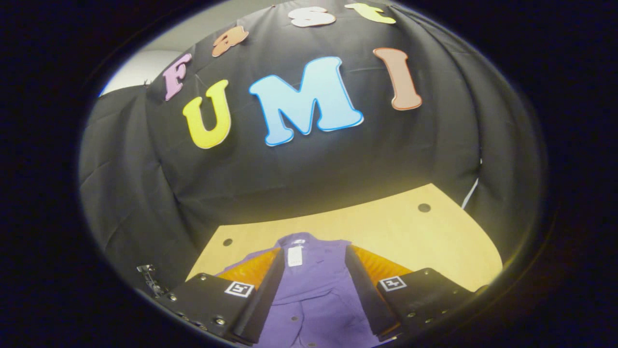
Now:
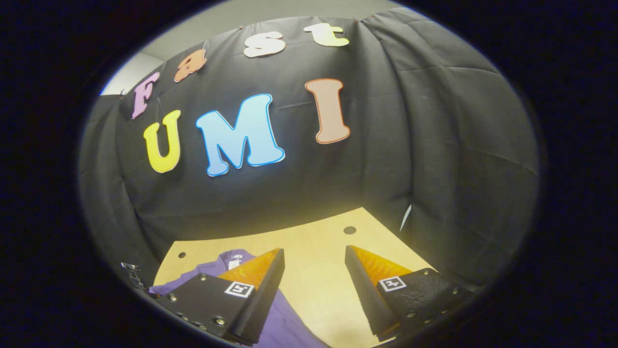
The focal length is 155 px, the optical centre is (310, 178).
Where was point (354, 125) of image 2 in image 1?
[424, 95]
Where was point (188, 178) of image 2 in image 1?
[240, 152]
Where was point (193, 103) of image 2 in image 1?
[242, 72]
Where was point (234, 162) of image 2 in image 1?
[301, 128]
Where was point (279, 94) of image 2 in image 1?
[347, 58]
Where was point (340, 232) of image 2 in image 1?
[415, 210]
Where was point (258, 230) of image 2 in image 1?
[324, 208]
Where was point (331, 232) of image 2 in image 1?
[405, 210]
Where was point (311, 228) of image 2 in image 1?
[384, 205]
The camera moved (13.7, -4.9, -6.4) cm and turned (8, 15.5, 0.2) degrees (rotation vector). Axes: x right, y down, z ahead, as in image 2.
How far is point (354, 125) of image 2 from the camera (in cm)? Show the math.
Same point in image 1: (424, 95)
Lens distortion: too large to triangulate
Depth by eye ≈ 63.9 cm
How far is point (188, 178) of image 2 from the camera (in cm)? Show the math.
Same point in image 1: (240, 152)
Lens distortion: too large to triangulate
Depth by eye ≈ 54.7 cm
